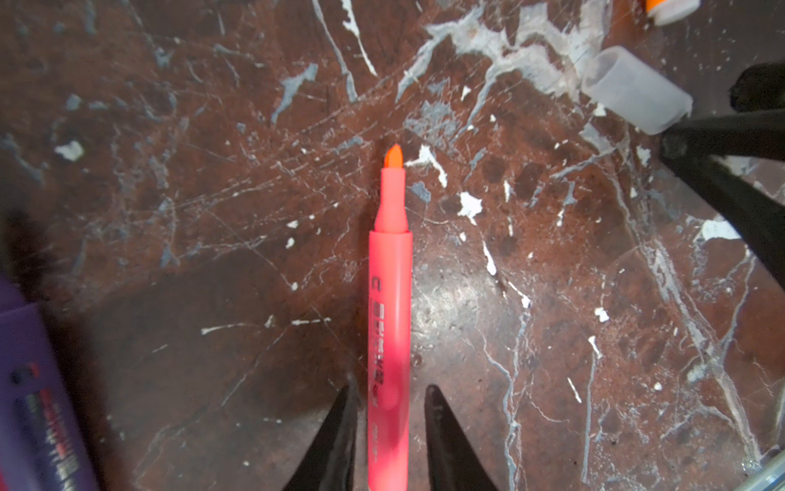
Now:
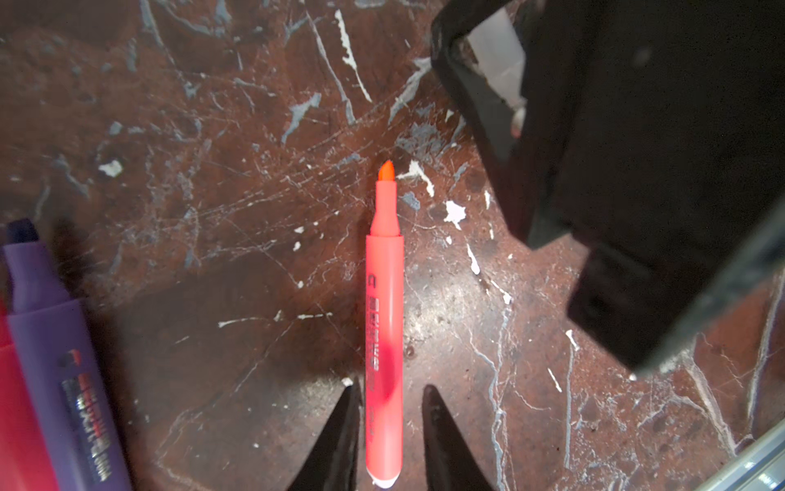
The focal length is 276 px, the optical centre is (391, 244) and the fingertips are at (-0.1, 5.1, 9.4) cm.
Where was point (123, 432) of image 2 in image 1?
[94, 451]
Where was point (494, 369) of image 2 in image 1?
[510, 378]
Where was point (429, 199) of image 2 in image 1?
[442, 190]
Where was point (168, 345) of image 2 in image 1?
[144, 354]
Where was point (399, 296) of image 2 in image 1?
[406, 298]
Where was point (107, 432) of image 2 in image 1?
[74, 453]
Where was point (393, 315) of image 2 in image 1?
[399, 319]
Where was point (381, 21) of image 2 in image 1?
out of view
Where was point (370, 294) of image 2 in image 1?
[374, 299]
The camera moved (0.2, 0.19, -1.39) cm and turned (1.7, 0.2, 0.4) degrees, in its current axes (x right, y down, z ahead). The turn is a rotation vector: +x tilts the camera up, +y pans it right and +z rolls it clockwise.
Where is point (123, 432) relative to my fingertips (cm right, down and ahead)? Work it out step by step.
Match in image 1: (94, 451)
Lens distortion: small
With the camera's turn undone = (94, 451) rotated by (-1.7, -0.2, -0.4) degrees = (86, 467)
Parallax in x = 86 - 123 = -37 px
Pixels from centre = 86 - 391 = -305 px
Depth = (focal length * move right - pixels from centre * move ahead) / parallax = (276 * 0.2 - (-305) * (-1.39)) / (-37) = (55.2 - 423.95) / (-37) = -368.75 / (-37) = 10.0 cm
Right of the camera: about -9.7 cm
Down from the camera: about 6.4 cm
From the fingertips = (right, down, depth) - fingertips = (-9.7, 6.4, 10.0) - (-0.1, 5.1, 9.4) = (-9.6, 1.3, 0.6) cm
Between the fingers? no
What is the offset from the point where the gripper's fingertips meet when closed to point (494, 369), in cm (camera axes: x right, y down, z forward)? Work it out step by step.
Match in image 1: (510, 378)
Lens distortion: small
With the camera's turn undone = (510, 378) rotated by (-1.7, -0.2, -0.4) degrees = (512, 387)
Parallax in x = 512 - 494 = 18 px
Pixels from centre = 512 - 391 = 121 px
Depth = (focal length * move right - pixels from centre * move ahead) / parallax = (276 * 0.2 - 121 * (-1.39)) / 18 = (55.2 - (-168.19)) / 18 = 223.39 / 18 = 12.4 cm
Right of the camera: about 4.7 cm
Down from the camera: about 5.3 cm
From the fingertips = (right, down, depth) - fingertips = (4.7, 5.3, 12.4) - (-0.1, 5.1, 9.4) = (4.8, 0.2, 3.0) cm
Between the fingers? no
